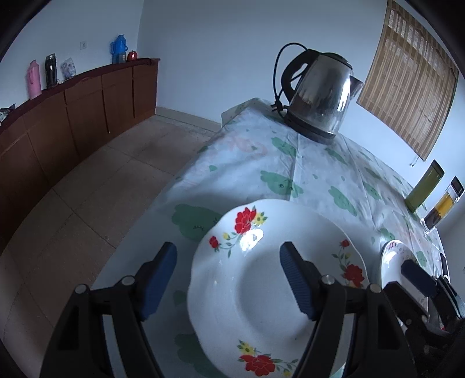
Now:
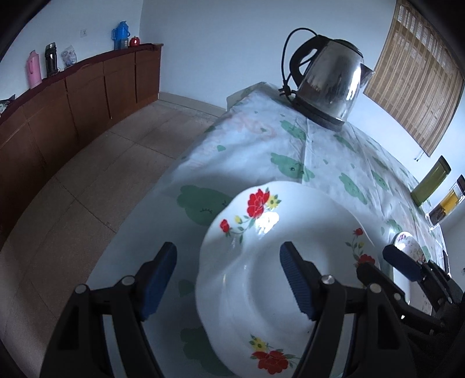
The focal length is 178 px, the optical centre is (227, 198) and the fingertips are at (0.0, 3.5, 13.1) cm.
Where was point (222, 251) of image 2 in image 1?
[211, 265]
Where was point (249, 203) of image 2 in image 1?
[237, 220]
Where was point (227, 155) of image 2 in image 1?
[219, 174]
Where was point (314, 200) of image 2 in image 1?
[300, 216]
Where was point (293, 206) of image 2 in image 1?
[279, 222]
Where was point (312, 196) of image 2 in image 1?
[299, 212]
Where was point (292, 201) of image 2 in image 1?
[278, 217]
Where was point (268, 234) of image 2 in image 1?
[255, 248]
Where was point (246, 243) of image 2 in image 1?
[233, 257]
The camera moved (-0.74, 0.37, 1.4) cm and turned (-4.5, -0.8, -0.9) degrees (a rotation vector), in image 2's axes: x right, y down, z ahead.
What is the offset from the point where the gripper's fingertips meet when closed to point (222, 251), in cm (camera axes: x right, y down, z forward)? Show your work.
Match in image 1: (211, 265)
Lens distortion: small
Without the rotation = (211, 265) rotated by (4.5, 0.8, 0.9) degrees = (213, 249)
Disparity in x = 213 − 222 = -9 px, too small to triangulate
Estimated depth ≈ 11.5 cm
Right of the camera = (x − centre x) × depth ÷ focal length = (222 − 227) × 11.5 ÷ 178 = -0.3 cm
Down from the camera = (y − centre y) × depth ÷ focal length = (251 − 198) × 11.5 ÷ 178 = 3.4 cm
Offset = (right, down, depth) − fingertips = (-0.3, 3.4, 11.5) − (0.0, 3.5, 13.1) = (-0.3, -0.1, -1.6) cm
Would closing now pinch that exact spot? yes
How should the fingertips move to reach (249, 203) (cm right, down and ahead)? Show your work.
Match in image 1: (237, 220)
Lens distortion: small
Without the rotation = (237, 220) rotated by (4.5, 0.8, 0.9) degrees = (239, 206)
Disparity in x = 239 − 249 = -10 px
Pixels from centre = 239 − 227 = 12 px
Depth = (focal length × move right − pixels from centre × move ahead) ÷ disparity = (178 × (-0.74) − 12 × 1.4) ÷ (-10) = (-131.72 − 16.8) ÷ (-10) = -148.52 ÷ (-10) = 14.9 cm
Right of the camera = (x − centre x) × depth ÷ focal length = (249 − 227) × 14.9 ÷ 178 = 1.8 cm
Down from the camera = (y − centre y) × depth ÷ focal length = (203 − 198) × 14.9 ÷ 178 = 0.4 cm
Offset = (right, down, depth) − fingertips = (1.8, 0.4, 14.9) − (0.0, 3.5, 13.1) = (1.8, -3.1, 1.8) cm
Would closing now pinch that exact spot? no
